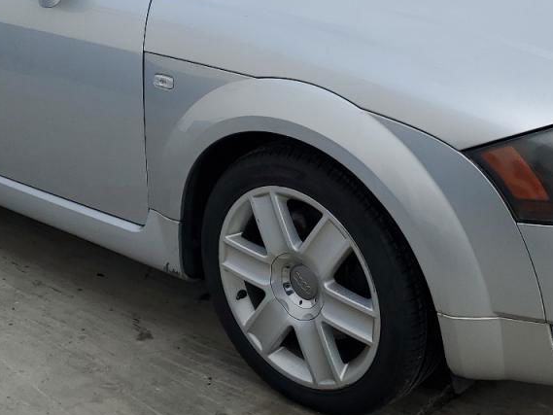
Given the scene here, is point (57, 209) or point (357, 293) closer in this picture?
point (357, 293)

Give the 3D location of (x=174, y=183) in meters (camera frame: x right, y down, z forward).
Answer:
(-0.28, -0.07, 2.93)

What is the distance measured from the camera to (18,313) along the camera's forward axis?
3.52 m

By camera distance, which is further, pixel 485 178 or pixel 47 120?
pixel 47 120

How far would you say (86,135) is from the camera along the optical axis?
3.18 metres

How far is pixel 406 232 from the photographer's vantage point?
7.82 ft

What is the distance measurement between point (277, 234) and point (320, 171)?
0.24m

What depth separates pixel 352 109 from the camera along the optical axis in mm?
2447

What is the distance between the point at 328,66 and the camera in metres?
2.53

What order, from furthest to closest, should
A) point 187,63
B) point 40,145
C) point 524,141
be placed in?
point 40,145
point 187,63
point 524,141

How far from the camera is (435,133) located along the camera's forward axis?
2318 millimetres

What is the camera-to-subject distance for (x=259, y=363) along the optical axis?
2919mm

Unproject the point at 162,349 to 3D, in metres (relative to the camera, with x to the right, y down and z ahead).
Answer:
(-0.34, 0.43, 3.26)

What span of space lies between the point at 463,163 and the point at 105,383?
4.41 ft

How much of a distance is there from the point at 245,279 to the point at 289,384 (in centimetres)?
30

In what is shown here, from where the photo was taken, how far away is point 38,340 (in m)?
3.34

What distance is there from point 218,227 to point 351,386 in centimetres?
55

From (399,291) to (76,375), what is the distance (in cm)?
114

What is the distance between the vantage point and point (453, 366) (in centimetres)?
250

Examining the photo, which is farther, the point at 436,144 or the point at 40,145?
the point at 40,145

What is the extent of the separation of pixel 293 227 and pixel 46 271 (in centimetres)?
144

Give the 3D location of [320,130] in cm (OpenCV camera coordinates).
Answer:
(10, -18, 248)

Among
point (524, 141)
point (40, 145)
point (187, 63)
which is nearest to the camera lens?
point (524, 141)
